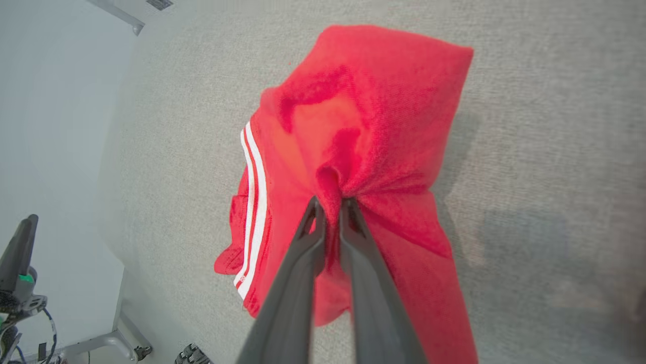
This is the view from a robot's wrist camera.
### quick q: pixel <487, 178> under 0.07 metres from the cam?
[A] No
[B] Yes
A

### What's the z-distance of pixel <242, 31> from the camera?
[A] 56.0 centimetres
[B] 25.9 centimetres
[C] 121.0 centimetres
B

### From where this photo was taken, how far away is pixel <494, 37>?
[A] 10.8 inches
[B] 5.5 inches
B

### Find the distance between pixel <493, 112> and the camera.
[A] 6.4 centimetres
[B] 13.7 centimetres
B

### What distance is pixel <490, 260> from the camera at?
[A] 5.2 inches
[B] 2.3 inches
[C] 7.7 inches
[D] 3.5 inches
A

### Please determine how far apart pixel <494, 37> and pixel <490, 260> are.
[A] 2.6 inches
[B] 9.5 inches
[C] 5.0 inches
C

